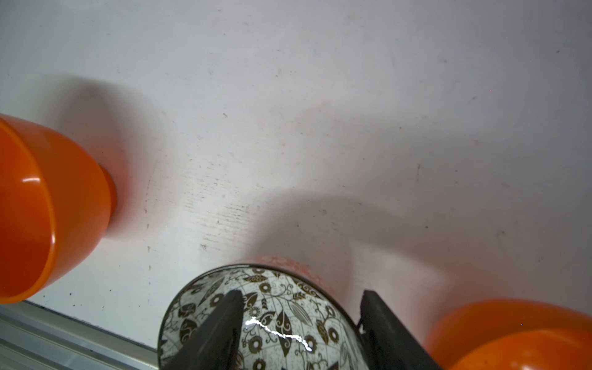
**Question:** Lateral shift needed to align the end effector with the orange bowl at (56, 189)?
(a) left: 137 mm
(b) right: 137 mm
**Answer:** a

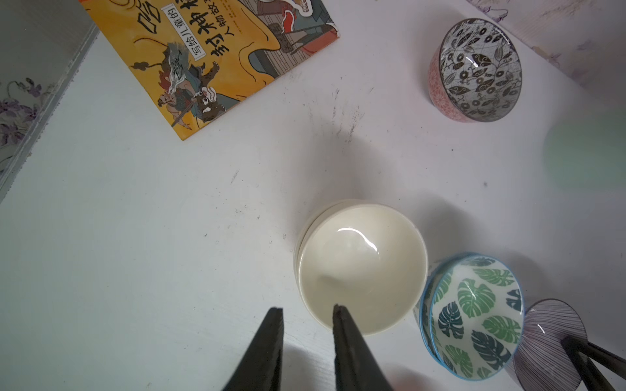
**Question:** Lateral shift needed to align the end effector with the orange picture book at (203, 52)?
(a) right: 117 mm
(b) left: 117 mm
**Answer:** b

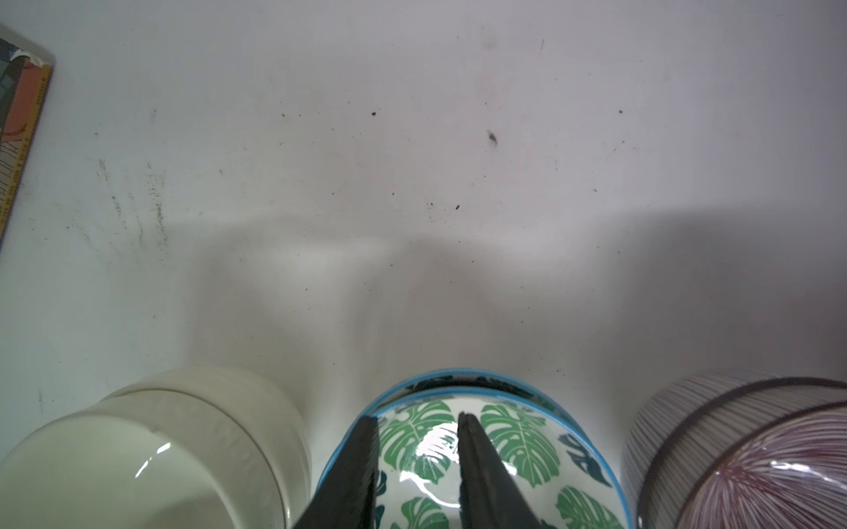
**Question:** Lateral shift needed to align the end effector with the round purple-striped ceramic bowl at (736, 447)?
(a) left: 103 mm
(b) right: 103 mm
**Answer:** b

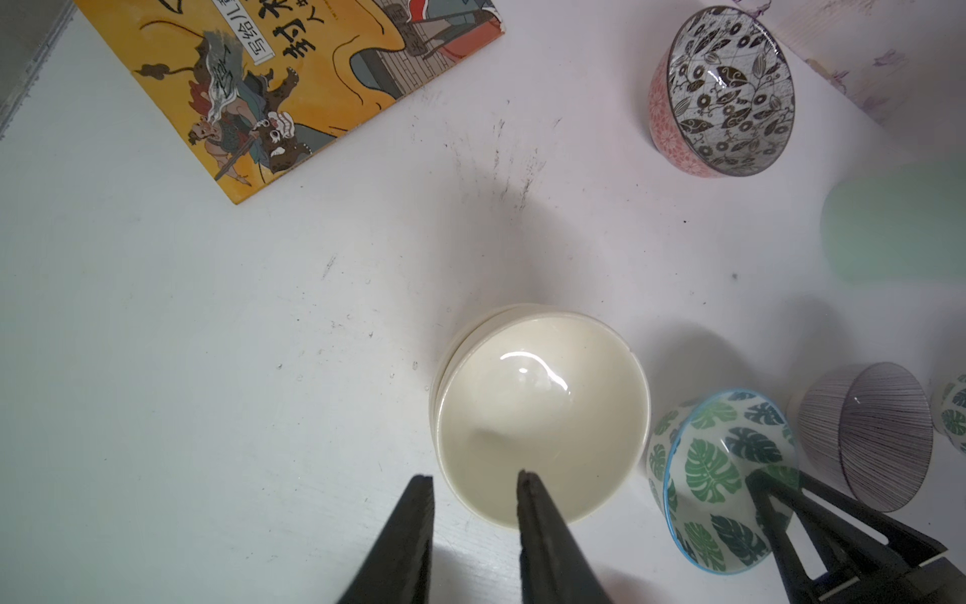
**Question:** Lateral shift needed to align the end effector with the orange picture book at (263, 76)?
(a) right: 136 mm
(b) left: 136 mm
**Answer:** b

